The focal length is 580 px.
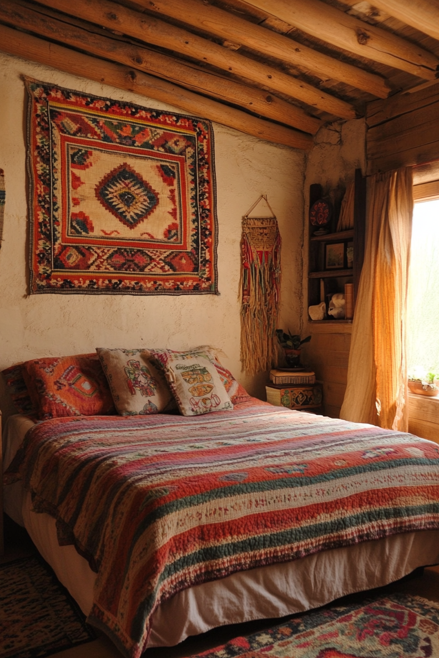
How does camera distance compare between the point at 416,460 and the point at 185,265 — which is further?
the point at 185,265

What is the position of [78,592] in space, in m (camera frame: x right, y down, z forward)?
(-0.51, 0.96, 2.09)

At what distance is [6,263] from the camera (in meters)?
3.29

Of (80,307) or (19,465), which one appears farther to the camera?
(80,307)

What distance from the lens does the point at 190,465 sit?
2068 mm

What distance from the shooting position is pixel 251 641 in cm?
193

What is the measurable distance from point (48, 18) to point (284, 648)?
127 inches

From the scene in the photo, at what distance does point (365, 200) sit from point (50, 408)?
2368 mm

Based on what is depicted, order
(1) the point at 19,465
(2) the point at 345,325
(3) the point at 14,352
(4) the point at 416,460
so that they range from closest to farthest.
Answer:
(4) the point at 416,460
(1) the point at 19,465
(3) the point at 14,352
(2) the point at 345,325

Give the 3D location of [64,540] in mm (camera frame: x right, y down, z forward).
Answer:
(-572, 781, 2114)

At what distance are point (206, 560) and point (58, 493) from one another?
0.76 m

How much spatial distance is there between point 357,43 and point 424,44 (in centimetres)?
40

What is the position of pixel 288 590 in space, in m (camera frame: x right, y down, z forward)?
(0.24, 0.92, 2.01)

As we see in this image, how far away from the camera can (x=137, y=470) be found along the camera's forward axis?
202 centimetres

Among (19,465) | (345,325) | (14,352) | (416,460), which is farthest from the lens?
(345,325)

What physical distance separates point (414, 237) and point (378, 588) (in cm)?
214

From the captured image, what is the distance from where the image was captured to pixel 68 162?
347cm

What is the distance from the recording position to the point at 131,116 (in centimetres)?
367

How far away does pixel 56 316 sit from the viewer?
345 centimetres

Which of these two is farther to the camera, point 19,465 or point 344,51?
point 344,51

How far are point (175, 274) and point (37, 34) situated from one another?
1.58m

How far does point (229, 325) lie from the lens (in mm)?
4065

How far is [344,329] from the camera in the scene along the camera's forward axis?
12.9ft
